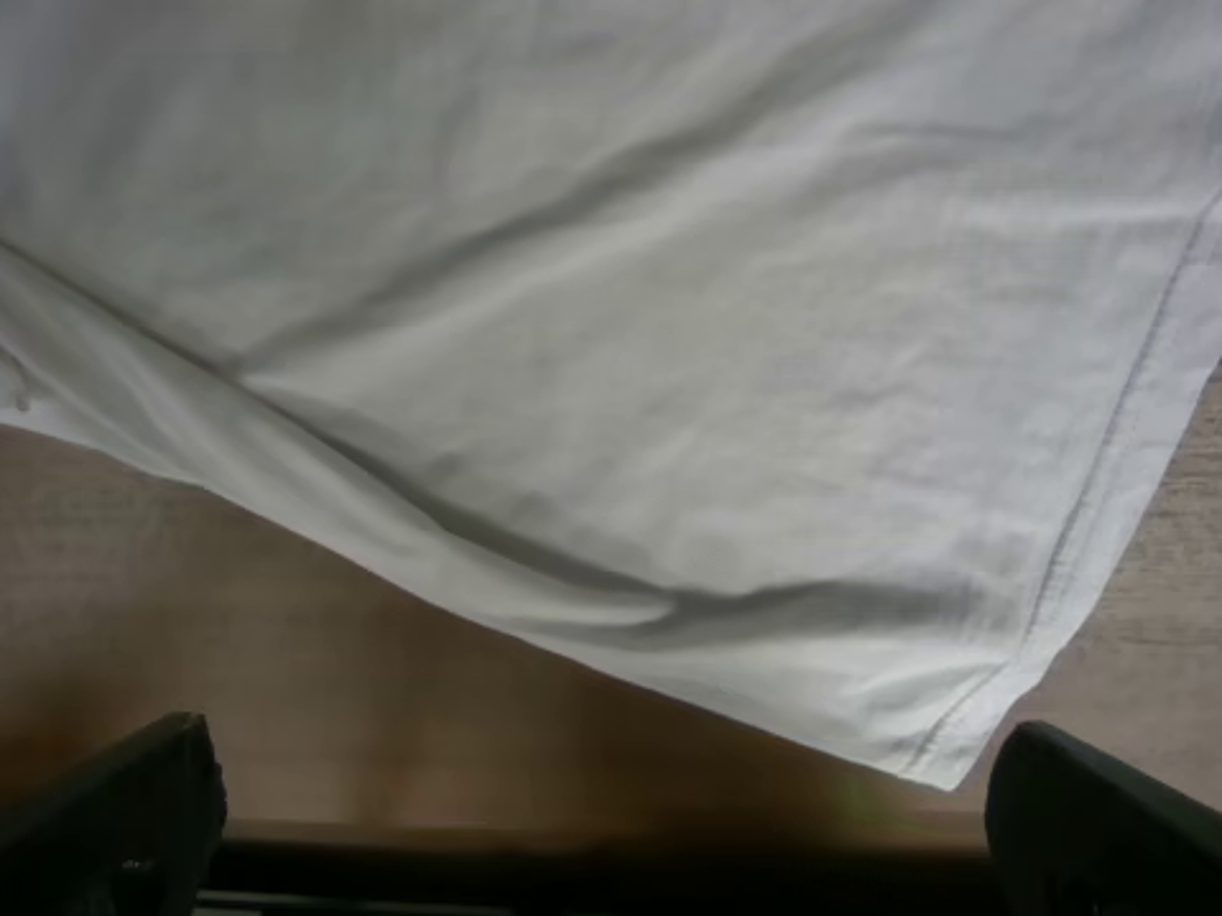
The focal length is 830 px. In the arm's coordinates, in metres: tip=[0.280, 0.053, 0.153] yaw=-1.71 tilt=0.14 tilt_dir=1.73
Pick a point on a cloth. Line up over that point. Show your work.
Cloth: at (682, 315)
Spot straight below the gripper: (687, 322)
Gap right in the image ≈ -0.001 m
Gap up in the image ≈ 0.002 m
Image right, in the arm's axes = (cos(yaw), sin(yaw)) = (cos(-1.71), sin(-1.71)) = (-0.139, -0.990)
Image up, in the arm's axes = (-sin(yaw), cos(yaw)) = (0.990, -0.139)
Move = gap right × image right + gap up × image up = -0.001 × (-0.139, -0.990) + 0.002 × (0.990, -0.139) = (0.002, 0.001) m
Goal = tip + move = (0.280, 0.053) + (0.002, 0.001) = (0.282, 0.054) m
Distance to move = √(0.002² + 0.001²) = 0.002 m
Lined up already (within 0.02 m)? 0.002 < 0.02, so yes
